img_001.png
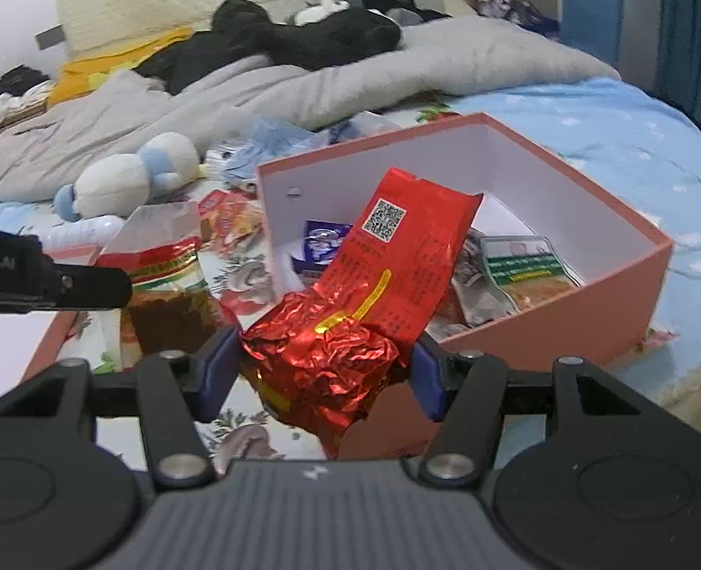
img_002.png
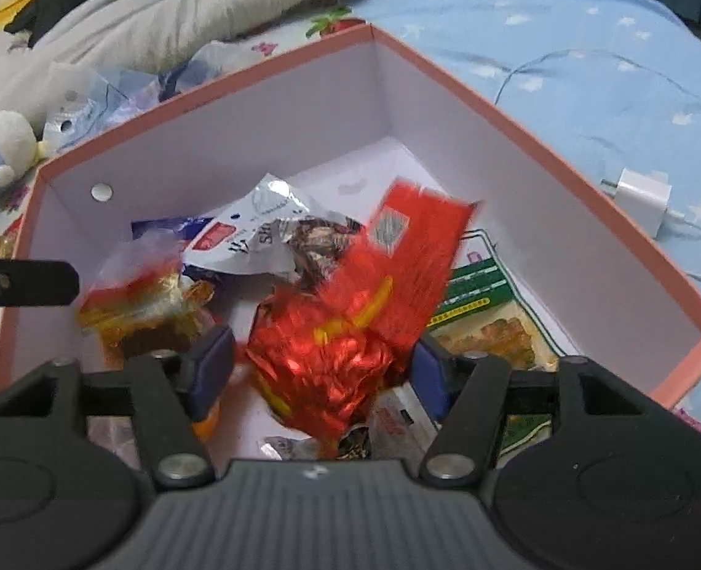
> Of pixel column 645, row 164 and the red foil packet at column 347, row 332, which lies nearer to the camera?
The red foil packet at column 347, row 332.
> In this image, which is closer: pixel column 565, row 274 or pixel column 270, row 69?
Pixel column 565, row 274.
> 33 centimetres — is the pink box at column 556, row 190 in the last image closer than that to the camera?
Yes.
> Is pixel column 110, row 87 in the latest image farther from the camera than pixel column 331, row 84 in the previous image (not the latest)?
No.
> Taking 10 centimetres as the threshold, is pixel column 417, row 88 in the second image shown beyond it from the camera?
Yes.
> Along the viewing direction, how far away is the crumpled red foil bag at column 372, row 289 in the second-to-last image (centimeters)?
14.8 centimetres.
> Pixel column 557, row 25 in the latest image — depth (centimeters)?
48.7 centimetres.
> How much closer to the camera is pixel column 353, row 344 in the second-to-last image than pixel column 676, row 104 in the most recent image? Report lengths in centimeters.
23.5 centimetres.
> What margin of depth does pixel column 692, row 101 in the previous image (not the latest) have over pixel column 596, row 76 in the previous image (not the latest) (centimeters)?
86.0 centimetres.
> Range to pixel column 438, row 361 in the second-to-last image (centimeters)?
10.9 centimetres.
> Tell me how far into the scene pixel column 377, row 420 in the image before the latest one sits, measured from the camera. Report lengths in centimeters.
30.0 centimetres.
